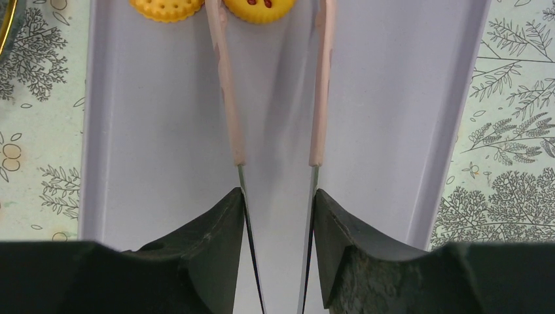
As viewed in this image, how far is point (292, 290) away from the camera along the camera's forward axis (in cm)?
19.8

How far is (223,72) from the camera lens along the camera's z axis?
0.546 ft

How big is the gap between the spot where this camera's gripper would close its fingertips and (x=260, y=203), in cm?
3.9

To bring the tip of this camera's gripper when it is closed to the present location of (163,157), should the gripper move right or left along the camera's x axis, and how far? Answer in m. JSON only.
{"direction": "left", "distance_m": 0.071}

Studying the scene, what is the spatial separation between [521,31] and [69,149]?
0.301 meters

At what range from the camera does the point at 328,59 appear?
0.173 meters

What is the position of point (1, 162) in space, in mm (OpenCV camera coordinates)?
(-163, 1, 164)

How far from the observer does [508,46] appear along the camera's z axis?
18.9cm

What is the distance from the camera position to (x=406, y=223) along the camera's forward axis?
20.0 cm

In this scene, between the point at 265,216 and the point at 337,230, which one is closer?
the point at 337,230

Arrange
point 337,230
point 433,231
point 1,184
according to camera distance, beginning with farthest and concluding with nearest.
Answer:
point 433,231 → point 1,184 → point 337,230

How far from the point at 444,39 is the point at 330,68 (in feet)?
0.257

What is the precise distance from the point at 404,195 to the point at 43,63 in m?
0.237

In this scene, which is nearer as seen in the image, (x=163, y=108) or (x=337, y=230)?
(x=337, y=230)

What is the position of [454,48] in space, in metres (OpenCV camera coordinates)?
(0.114, -0.073, 0.183)

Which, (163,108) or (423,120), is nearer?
(163,108)

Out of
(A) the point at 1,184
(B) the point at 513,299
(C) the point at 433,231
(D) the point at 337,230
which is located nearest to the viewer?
(B) the point at 513,299

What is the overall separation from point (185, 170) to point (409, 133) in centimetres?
14.8

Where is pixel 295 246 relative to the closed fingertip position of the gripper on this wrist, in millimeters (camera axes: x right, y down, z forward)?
(11, 41, 44)

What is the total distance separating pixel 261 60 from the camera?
17.0 cm

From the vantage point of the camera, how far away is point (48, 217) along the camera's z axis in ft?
0.566

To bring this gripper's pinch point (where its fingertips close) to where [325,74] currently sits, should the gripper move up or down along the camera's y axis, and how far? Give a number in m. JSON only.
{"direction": "up", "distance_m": 0.071}

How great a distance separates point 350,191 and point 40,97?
19.6 centimetres

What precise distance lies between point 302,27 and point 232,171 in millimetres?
98

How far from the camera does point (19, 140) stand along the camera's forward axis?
0.536 ft

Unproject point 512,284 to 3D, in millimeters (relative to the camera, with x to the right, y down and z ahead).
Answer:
(26, 14, 31)

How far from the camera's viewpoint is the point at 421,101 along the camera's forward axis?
0.186 meters
